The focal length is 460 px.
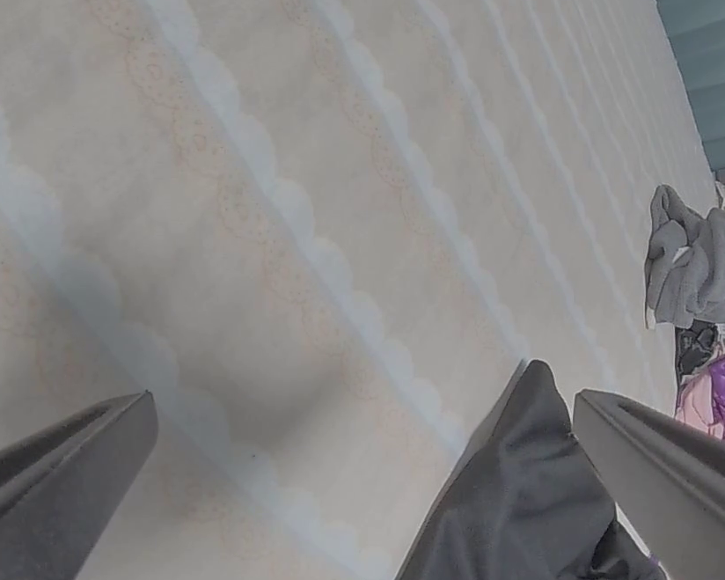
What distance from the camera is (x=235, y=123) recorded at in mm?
155

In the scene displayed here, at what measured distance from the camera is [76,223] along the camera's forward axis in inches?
4.77

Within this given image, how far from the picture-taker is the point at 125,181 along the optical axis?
130 millimetres

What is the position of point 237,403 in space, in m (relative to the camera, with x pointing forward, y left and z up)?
(0.158, 0.043, -0.040)

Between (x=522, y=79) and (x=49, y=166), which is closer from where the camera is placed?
(x=49, y=166)

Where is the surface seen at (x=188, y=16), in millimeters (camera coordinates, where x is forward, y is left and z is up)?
(140, 65, 96)

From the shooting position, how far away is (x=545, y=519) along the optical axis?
26.8 centimetres

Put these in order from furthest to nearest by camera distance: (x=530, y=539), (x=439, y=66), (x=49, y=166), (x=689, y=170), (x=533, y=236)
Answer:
(x=689, y=170) → (x=533, y=236) → (x=530, y=539) → (x=439, y=66) → (x=49, y=166)

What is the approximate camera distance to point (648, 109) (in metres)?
0.598

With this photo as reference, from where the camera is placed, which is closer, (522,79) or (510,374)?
(510,374)

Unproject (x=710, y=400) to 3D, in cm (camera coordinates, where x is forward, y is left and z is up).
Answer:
(57.7, -50.1, -18.6)

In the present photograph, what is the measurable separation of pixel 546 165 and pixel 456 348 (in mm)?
171

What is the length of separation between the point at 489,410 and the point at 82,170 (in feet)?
0.767

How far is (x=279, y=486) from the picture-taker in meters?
0.169

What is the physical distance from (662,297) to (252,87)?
503mm

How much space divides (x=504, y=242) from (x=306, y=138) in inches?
5.93

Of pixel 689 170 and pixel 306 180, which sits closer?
pixel 306 180

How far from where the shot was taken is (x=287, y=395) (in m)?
0.172

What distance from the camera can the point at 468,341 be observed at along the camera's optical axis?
0.247 meters

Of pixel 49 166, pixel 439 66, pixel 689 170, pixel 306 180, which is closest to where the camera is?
pixel 49 166

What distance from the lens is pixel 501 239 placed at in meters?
0.271

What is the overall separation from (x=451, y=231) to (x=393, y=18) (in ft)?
0.387

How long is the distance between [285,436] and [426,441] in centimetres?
8.1
